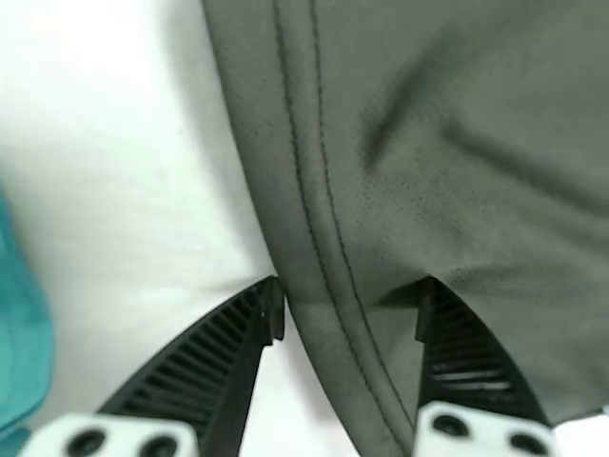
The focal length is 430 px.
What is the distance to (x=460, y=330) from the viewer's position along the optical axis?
99mm

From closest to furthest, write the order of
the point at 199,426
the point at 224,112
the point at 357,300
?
the point at 199,426 → the point at 224,112 → the point at 357,300

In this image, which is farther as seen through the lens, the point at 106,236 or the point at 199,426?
the point at 106,236

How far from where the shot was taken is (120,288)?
12.4cm

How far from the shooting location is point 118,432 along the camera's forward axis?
0.072 meters

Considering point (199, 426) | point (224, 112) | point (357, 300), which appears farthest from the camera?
point (357, 300)

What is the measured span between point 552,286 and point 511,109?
59mm

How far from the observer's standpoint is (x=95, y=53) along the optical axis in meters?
0.093

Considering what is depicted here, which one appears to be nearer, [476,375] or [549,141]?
[476,375]

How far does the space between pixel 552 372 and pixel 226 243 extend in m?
0.121

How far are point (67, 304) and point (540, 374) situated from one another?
156 mm

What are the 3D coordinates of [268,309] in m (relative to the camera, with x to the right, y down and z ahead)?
(-0.009, 0.021, 0.112)

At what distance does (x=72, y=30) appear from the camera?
0.299 feet

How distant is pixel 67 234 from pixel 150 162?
0.032 metres

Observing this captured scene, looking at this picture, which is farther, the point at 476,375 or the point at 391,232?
the point at 391,232

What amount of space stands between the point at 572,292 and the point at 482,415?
81 mm

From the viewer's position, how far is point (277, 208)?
11.5 centimetres

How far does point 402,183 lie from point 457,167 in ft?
0.052

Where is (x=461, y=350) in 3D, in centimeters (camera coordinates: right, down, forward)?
(3.4, 2.6, 9.3)

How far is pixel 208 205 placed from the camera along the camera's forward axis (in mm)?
114

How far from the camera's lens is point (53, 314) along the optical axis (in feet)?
0.417

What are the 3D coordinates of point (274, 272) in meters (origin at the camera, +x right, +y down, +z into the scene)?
(-0.009, 0.013, 0.125)

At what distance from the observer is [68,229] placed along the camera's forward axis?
114mm
